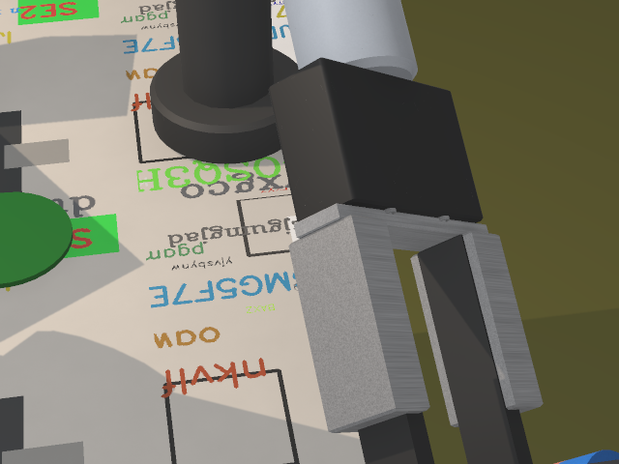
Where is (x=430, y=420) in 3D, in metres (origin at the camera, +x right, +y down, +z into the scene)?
(0.144, 0.223, 1.632)

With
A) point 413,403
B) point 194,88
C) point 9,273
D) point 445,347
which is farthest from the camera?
point 194,88

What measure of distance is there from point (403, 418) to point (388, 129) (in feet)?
0.38

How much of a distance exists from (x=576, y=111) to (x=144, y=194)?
1.24m

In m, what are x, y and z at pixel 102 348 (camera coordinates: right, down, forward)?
(-0.130, 0.073, 0.864)

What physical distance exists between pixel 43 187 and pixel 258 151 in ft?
0.51

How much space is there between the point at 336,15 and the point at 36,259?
0.44m

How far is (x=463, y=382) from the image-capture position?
54.1cm

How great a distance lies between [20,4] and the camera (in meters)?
1.16

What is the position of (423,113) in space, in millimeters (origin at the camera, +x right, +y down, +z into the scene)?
(46, -48, 552)

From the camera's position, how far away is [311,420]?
0.82 meters

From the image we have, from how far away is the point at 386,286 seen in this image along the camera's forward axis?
1.612 feet

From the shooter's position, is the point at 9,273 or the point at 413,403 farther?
the point at 9,273

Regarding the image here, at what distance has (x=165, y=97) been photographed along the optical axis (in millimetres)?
1004

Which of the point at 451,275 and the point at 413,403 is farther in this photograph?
the point at 451,275

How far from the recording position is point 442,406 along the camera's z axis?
1648 millimetres

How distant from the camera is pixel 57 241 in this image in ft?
3.06

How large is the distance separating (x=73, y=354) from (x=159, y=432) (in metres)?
0.09

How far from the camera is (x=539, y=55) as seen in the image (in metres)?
2.20

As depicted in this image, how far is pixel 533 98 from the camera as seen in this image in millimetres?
2111

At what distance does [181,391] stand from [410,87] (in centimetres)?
34.5

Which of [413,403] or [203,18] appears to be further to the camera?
[203,18]

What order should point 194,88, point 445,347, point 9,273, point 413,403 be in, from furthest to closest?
point 194,88 > point 9,273 > point 445,347 > point 413,403
